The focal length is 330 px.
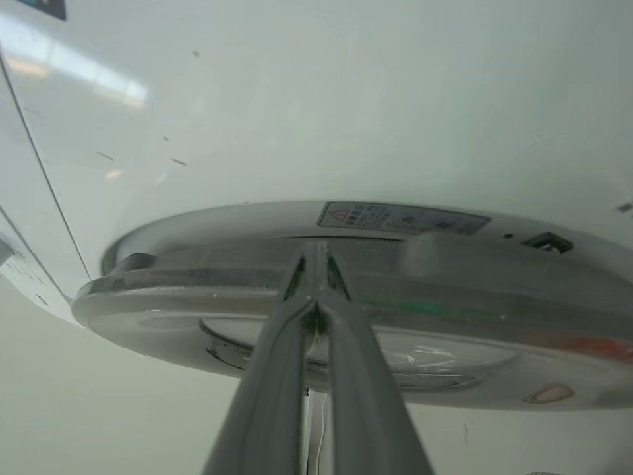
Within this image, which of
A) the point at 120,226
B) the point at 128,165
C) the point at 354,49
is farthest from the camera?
the point at 120,226

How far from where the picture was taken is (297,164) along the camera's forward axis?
12.0 centimetres

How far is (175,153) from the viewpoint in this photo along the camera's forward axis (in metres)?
0.120

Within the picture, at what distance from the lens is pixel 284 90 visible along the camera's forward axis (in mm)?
94

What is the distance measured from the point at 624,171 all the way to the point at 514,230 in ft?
0.140

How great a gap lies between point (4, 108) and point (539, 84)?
173 mm

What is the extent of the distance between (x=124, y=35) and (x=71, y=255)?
0.602 feet

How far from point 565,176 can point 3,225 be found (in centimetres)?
29.0

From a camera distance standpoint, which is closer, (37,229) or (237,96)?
(237,96)

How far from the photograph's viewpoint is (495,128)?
0.100 metres

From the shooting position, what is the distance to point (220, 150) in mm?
117

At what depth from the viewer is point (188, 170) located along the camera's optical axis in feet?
0.420

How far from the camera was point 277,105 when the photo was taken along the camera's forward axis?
0.099 meters

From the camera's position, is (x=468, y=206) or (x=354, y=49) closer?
(x=354, y=49)

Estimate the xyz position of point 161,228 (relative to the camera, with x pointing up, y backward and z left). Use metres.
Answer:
(0.005, -0.167, 0.081)

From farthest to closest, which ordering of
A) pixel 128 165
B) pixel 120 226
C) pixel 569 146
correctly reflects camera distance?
pixel 120 226 > pixel 128 165 > pixel 569 146

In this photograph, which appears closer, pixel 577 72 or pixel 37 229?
pixel 577 72

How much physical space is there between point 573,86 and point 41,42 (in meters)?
0.148

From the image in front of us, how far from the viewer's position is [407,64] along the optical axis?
85 millimetres

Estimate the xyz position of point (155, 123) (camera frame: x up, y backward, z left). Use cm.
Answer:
(3.9, -10.9, 5.5)

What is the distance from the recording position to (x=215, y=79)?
0.093m

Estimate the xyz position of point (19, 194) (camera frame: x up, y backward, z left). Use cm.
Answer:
(2.1, -15.7, 15.0)
